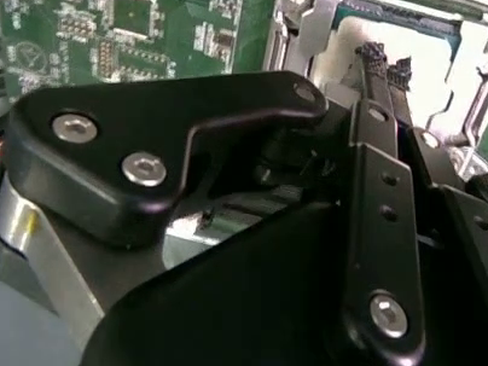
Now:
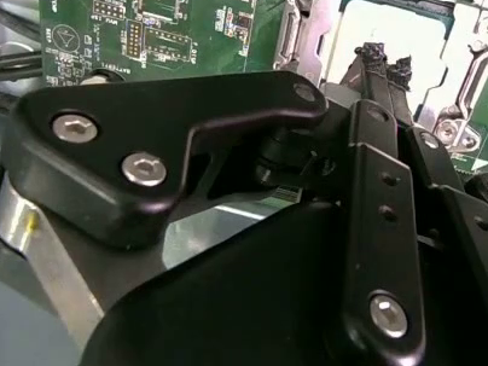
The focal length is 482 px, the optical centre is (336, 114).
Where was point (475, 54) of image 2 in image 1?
[484, 77]
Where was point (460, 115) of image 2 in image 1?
[467, 143]
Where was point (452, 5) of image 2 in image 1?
[458, 23]
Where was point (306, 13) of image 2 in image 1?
[294, 32]
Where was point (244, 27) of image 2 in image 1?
[226, 45]
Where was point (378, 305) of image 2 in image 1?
on the gripper
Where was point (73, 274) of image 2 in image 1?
on the gripper
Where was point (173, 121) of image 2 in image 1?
on the gripper
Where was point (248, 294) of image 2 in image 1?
on the gripper
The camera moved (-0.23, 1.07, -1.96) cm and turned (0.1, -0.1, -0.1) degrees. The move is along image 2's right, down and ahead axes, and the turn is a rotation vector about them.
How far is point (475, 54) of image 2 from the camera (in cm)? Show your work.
Match in image 1: (484, 77)
Lens distortion: small
Corrected for the turn = (484, 77) rotated by (-0.1, 0.1, 0.1) degrees = (485, 78)
Shift in y = 78 - 54 = 24 px
Pixels from centre = 78 - 114 = -36 px
Depth = (focal length * move down - pixels from centre * move ahead) / shift = (482 * 1.07 - (-36) * (-1.96)) / 24 = (515.74 - 70.56) / 24 = 445.18 / 24 = 18.5 cm
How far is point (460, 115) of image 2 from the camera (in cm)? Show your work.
Match in image 1: (467, 143)
Lens distortion: small
Corrected for the turn = (467, 143) rotated by (-0.1, 0.1, 0.1) degrees = (468, 144)
Shift in y = 144 - 115 = 29 px
Pixels from centre = 144 - 114 = 30 px
Depth = (focal length * move down - pixels from centre * move ahead) / shift = (482 * 1.07 - 30 * (-1.96)) / 29 = (515.74 - (-58.8)) / 29 = 574.54 / 29 = 19.8 cm
